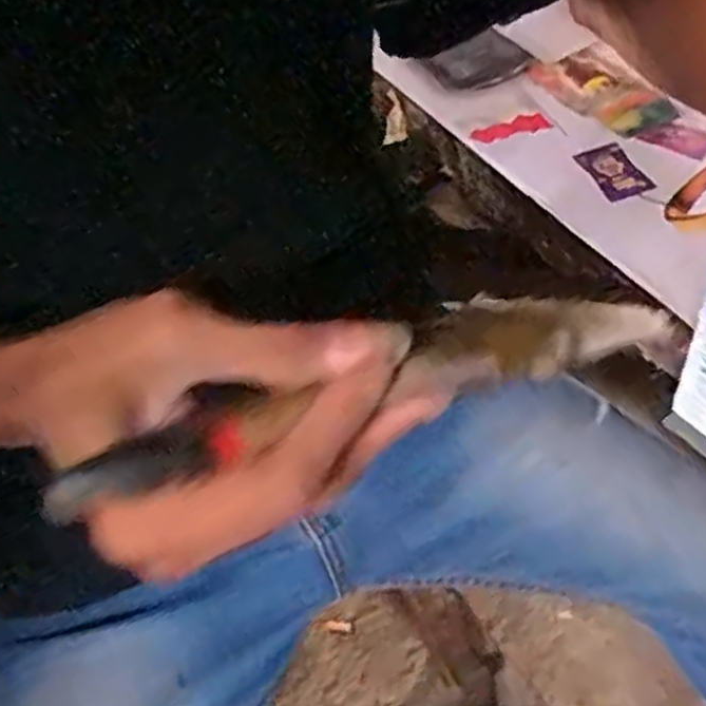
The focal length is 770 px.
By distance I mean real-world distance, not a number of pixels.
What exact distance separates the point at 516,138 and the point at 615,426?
0.242 meters

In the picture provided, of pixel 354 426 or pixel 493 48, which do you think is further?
pixel 493 48

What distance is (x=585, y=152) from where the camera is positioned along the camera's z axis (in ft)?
1.263

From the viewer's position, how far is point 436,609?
1037mm

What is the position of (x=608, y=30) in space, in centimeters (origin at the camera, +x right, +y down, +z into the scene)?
(11.0, -13.9, 32.8)

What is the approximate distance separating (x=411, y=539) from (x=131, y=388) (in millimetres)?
279

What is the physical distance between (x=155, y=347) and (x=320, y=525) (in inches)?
8.93

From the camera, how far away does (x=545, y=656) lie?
1.004 metres

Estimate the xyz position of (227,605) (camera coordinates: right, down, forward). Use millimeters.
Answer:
(-66, 133, 405)

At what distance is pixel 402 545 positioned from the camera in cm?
46.5

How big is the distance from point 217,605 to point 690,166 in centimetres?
32.5

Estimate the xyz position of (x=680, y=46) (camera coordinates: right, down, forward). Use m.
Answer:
(0.126, -0.117, 0.293)

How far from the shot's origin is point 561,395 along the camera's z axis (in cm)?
51.4

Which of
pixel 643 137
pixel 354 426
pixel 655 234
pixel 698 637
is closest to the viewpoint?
pixel 354 426

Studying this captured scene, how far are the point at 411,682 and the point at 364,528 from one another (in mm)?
647

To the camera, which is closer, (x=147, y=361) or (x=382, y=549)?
(x=147, y=361)

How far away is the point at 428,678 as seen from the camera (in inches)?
39.27

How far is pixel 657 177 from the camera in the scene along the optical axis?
14.41 inches

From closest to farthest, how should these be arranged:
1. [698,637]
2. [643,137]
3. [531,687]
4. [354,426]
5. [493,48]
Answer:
1. [354,426]
2. [643,137]
3. [493,48]
4. [698,637]
5. [531,687]

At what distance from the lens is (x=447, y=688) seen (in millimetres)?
989

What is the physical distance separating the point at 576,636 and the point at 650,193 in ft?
2.662

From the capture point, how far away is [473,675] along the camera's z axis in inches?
39.16

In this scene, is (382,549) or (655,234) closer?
(655,234)
